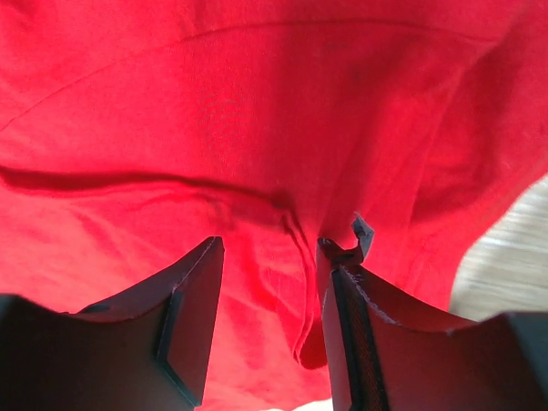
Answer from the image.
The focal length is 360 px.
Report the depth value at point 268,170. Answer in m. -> Estimated at 0.15 metres.
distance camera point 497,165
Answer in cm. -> I'd say 13 centimetres.
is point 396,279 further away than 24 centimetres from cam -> no
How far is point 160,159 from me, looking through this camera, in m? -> The camera is 0.15 metres from point 160,159.
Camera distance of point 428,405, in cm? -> That's 5 centimetres.
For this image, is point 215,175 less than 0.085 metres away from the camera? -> no
